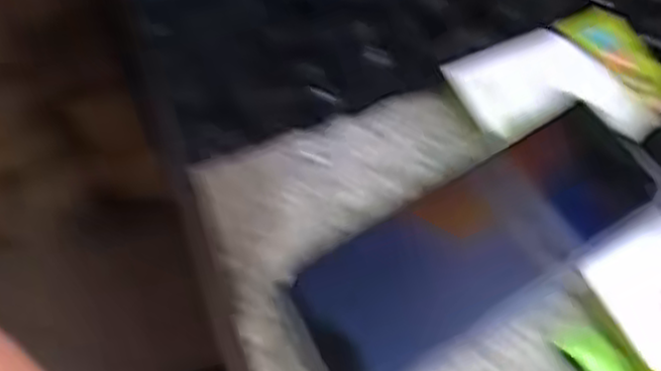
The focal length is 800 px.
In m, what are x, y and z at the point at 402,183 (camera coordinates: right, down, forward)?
(0.033, -0.001, 0.370)

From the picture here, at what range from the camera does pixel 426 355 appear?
0.313 m

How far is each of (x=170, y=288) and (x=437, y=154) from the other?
1203 mm

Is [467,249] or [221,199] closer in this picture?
[467,249]

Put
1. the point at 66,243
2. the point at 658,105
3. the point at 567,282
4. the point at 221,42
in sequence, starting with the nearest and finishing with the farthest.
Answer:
the point at 567,282
the point at 658,105
the point at 221,42
the point at 66,243

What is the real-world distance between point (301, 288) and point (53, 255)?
3.951ft

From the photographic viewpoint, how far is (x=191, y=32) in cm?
47.4

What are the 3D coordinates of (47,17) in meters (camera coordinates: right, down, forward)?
(-0.337, -0.202, 1.016)

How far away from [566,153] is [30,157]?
3.660 feet

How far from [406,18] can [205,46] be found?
0.116 meters

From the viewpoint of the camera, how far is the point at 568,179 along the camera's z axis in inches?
12.90

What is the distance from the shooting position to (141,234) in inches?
56.31

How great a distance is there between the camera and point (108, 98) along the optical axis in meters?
1.180

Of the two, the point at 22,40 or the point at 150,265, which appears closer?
the point at 22,40

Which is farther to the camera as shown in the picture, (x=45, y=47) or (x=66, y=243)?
(x=66, y=243)

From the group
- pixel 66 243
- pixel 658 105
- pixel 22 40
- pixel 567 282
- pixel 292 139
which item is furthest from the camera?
pixel 66 243

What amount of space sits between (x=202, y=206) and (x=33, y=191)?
3.458ft

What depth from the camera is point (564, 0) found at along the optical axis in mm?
444

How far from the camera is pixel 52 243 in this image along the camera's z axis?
1433 millimetres

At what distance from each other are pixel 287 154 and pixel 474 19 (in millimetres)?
131

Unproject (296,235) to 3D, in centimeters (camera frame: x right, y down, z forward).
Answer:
(-1.5, 2.3, 36.7)

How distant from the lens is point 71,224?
1404 mm

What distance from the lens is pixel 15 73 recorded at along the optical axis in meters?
1.137
